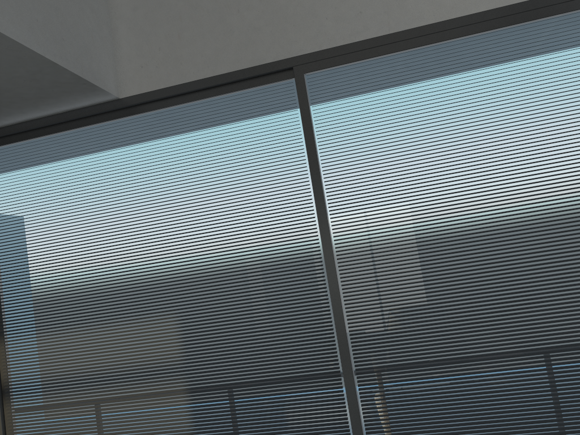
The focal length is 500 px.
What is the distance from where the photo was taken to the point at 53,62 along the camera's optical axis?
2229mm

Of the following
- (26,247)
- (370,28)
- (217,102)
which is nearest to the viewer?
(370,28)

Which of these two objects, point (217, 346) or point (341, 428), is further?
point (217, 346)

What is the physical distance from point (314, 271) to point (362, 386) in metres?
0.59

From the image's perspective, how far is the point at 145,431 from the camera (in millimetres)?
2594

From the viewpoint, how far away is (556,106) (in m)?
2.30

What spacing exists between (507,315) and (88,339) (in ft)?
7.00

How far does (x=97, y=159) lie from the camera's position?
280 cm

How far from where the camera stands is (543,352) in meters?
2.24

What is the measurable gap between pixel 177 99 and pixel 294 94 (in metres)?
0.64

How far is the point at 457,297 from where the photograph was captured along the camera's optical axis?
2325 mm

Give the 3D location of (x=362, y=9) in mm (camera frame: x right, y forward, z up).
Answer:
(362, 2515, 1042)

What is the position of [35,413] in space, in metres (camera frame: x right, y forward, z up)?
(-1.39, 2.74, -1.07)

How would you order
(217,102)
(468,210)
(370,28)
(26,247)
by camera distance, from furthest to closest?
1. (26,247)
2. (217,102)
3. (370,28)
4. (468,210)

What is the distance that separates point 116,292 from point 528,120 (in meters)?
2.25

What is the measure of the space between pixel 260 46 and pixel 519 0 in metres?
1.26

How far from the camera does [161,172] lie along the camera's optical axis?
8.90ft

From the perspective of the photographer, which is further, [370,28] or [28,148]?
[28,148]

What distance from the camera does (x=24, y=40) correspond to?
206 centimetres

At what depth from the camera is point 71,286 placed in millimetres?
2752

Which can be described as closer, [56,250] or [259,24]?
[259,24]

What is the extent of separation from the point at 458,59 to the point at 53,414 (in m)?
2.79

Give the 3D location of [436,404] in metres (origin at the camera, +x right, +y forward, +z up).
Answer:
(0.68, 2.32, -0.86)
